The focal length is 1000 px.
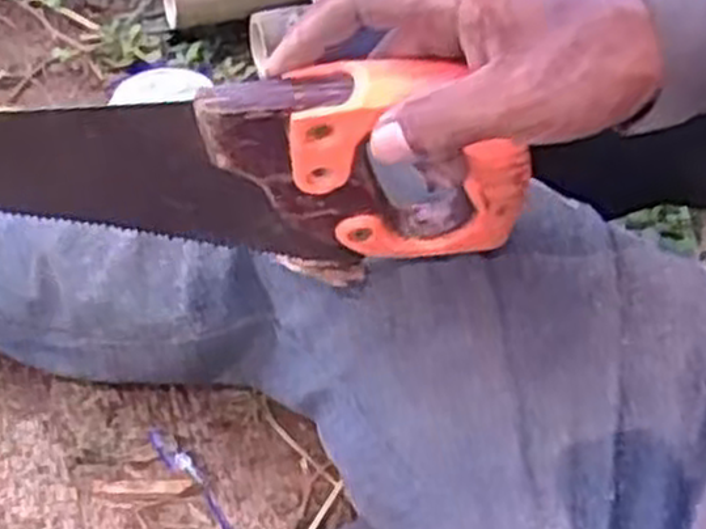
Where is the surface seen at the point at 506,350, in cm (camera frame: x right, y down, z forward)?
(6.9, 4.2, 50.0)

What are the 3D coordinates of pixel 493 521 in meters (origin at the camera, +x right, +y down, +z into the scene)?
(0.062, 0.121, 0.482)

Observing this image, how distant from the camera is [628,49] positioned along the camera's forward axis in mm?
395

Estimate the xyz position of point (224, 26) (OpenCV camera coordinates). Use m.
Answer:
(-0.120, -0.210, 0.906)

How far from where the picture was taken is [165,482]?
0.671 m

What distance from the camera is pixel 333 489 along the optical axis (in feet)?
2.225

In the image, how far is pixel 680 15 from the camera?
0.403 m

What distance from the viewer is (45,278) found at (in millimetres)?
634

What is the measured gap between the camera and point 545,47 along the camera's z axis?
38.8 centimetres

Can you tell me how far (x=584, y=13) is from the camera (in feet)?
1.304

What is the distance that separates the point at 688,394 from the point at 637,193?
15.5cm

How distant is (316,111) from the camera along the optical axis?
0.416 metres

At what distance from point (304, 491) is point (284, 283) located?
0.182 meters

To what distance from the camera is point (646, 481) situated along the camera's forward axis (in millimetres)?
469

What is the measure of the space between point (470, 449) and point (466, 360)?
43 millimetres
